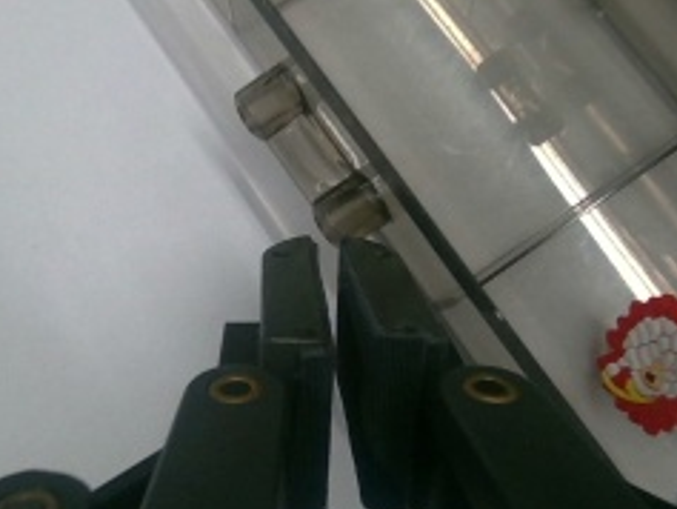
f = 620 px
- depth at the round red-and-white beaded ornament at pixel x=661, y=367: 11.8 centimeters
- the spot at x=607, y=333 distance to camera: 12.6 centimeters
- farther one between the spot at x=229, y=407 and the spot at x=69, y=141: The spot at x=69, y=141
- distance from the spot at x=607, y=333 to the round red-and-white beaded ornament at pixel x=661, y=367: 1.1 centimeters
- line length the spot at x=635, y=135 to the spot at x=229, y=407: 11.2 centimeters
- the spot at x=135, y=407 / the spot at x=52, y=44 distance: 8.0 centimeters
